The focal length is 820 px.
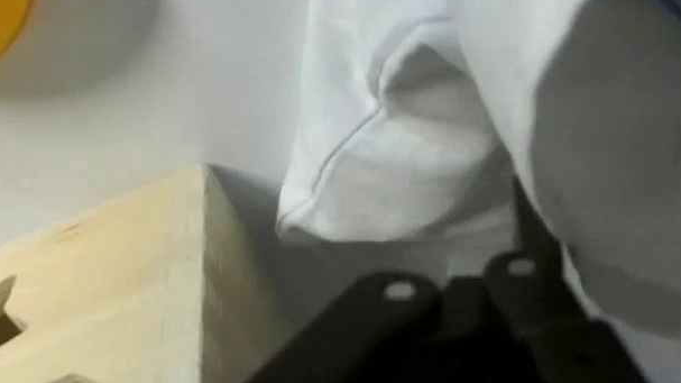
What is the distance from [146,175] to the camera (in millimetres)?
268

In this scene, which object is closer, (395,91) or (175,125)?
(395,91)

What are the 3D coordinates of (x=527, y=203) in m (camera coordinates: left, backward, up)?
(-0.033, -0.143, -0.002)

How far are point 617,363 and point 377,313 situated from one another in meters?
0.035

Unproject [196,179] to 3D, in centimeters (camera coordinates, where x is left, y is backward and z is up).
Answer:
(4.2, -26.1, 0.4)

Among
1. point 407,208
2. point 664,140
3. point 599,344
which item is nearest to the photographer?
point 599,344

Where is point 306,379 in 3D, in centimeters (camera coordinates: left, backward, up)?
(0.4, -10.4, -2.3)

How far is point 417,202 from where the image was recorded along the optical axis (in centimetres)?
23.2

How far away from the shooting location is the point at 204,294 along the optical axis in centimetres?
21.4

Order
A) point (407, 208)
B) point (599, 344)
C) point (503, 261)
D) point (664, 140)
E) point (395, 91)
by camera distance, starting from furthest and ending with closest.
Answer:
point (407, 208)
point (395, 91)
point (664, 140)
point (503, 261)
point (599, 344)

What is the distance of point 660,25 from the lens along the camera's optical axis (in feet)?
0.550

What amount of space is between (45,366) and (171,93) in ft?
0.270

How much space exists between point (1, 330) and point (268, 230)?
7.9 centimetres

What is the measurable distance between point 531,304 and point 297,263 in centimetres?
17.8

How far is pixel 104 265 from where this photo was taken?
0.793 feet

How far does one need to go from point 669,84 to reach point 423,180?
0.245 ft

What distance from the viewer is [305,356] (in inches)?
4.29

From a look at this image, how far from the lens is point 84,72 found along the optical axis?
248 mm

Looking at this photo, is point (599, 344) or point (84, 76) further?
point (84, 76)

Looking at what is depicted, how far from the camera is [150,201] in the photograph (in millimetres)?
261

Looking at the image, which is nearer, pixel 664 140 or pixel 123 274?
pixel 664 140

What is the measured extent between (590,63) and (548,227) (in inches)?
1.86

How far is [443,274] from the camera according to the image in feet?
0.979
